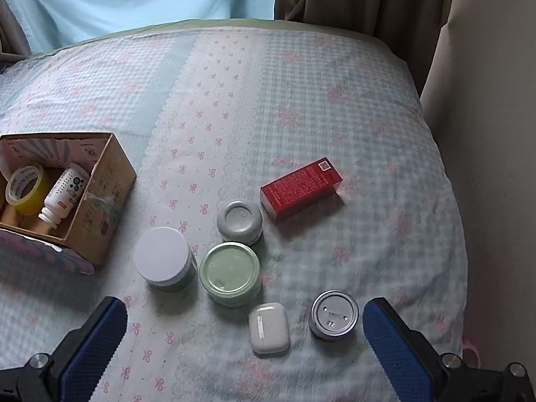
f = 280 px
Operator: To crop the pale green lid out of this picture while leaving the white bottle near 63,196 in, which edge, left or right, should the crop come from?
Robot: Right
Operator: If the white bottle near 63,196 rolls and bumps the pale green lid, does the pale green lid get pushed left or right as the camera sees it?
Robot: Right
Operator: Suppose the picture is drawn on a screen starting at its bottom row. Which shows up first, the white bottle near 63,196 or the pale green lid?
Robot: The pale green lid
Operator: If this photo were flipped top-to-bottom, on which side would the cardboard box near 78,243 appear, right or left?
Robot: Left
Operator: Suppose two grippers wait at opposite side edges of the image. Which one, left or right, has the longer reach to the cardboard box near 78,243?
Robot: Right
